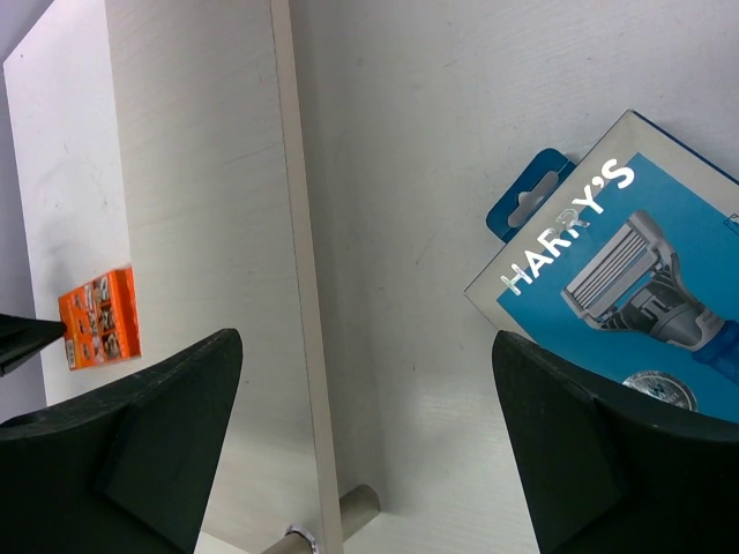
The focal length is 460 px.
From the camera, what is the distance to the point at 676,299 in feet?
0.596

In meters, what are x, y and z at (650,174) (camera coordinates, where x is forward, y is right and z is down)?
(0.183, 0.115, -0.041)

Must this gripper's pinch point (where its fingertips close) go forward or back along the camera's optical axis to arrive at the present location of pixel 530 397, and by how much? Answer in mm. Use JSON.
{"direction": "back", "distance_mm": 37}

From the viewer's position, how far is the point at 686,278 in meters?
0.179

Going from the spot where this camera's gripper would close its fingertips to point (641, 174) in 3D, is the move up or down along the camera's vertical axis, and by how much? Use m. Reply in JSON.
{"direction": "up", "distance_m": 0.060}

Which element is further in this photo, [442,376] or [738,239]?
[442,376]

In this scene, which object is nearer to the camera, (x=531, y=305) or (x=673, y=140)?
(x=673, y=140)

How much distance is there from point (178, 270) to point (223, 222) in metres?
0.067

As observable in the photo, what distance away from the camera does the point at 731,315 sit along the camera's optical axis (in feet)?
0.562

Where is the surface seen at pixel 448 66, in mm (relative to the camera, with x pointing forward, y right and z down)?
(268, 48, -124)

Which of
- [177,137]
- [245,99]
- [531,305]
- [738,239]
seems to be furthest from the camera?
[177,137]

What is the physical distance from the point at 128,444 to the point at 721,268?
203mm

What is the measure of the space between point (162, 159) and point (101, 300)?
0.252 meters

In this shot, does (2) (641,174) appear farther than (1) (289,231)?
No

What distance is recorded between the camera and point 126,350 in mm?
487

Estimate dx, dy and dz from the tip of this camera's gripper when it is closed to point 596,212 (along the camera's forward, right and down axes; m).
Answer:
(0.048, 0.103, -0.046)

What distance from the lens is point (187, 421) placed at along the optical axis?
10.7cm

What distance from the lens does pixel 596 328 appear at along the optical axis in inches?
7.89

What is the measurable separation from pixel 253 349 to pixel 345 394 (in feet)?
0.266

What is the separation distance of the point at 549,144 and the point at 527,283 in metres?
0.077

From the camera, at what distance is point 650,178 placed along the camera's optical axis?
0.602 feet

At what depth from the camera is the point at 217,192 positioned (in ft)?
1.002

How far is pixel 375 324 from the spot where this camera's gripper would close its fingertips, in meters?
0.167

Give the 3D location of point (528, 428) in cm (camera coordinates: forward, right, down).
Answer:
(11.5, 4.1, 3.9)

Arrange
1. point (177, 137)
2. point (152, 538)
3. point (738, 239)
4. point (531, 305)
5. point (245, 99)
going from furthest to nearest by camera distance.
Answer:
1. point (177, 137)
2. point (245, 99)
3. point (531, 305)
4. point (738, 239)
5. point (152, 538)

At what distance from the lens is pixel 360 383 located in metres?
0.327

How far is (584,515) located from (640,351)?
131 millimetres
